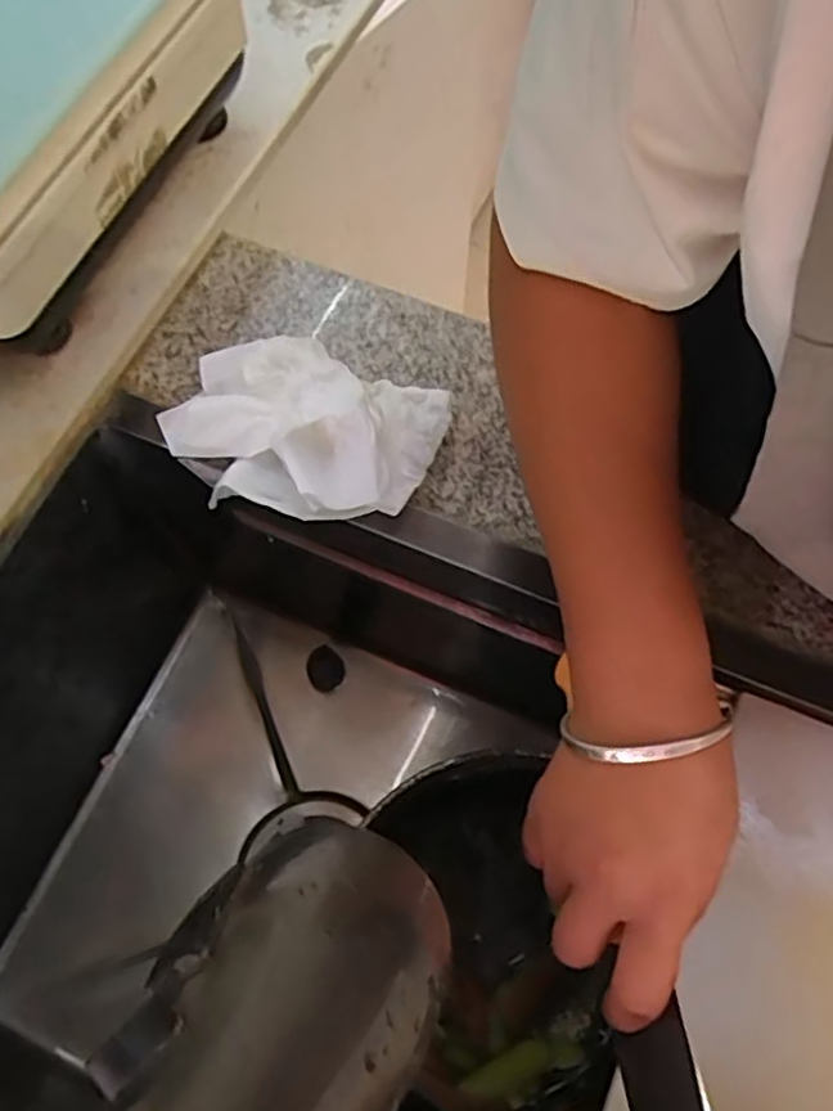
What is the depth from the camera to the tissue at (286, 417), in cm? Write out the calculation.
Edges: (156, 416), (437, 451)
Real size across the line of sight ≈ 15.3 cm
Apparent size = √((437 − 156)² + (451 − 416)²) = 283 px
Focal length ≈ 770 px
Distance = focal length × real size / apparent size = 770 × 15.3 / 283 = 41.6 cm
